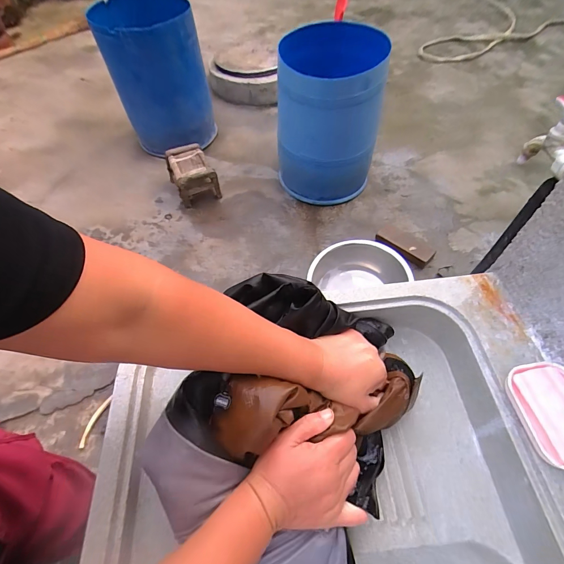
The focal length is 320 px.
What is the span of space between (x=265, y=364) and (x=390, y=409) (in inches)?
7.04

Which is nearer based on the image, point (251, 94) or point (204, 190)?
point (204, 190)

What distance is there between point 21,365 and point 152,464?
4.543ft

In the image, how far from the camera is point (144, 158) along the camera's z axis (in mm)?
2155

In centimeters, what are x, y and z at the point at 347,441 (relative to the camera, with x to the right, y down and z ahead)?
(7.4, 17.9, 36.2)

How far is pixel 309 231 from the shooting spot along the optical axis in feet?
5.922

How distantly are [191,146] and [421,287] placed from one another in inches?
68.75

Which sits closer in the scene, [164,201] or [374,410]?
[374,410]

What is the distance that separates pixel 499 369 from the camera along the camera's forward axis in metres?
0.414

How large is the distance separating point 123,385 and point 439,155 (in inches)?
82.98

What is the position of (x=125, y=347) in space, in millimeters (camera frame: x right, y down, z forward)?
(-133, 56, 276)

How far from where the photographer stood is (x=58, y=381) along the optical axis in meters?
1.338

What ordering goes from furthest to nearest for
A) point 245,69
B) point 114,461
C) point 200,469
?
point 245,69 → point 114,461 → point 200,469

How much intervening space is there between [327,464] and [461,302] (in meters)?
0.298

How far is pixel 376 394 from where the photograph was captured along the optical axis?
1.403ft

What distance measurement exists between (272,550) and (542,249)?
18.58 inches

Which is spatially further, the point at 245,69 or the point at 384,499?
the point at 245,69

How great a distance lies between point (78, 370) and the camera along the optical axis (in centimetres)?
139.8

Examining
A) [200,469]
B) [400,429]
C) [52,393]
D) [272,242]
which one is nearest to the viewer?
[200,469]

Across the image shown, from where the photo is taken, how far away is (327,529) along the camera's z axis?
0.355m

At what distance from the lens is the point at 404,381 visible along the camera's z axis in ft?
1.371

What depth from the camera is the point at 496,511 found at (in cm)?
40.4

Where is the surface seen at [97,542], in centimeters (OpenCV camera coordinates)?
(-19.7, 27.8, 34.5)
